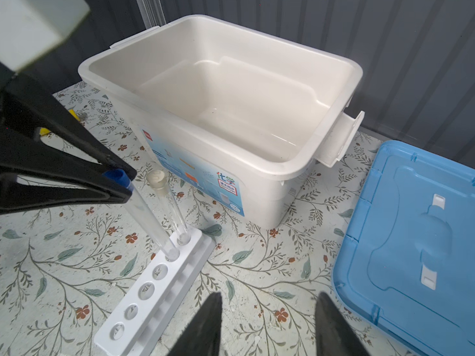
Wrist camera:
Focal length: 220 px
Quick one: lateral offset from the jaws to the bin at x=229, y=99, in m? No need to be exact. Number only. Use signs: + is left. +0.08
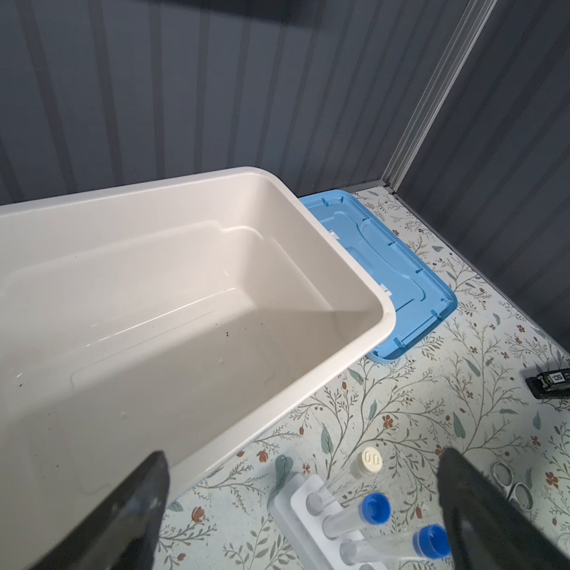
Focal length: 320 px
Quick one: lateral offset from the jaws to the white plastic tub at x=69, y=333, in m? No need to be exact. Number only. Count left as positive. +0.24
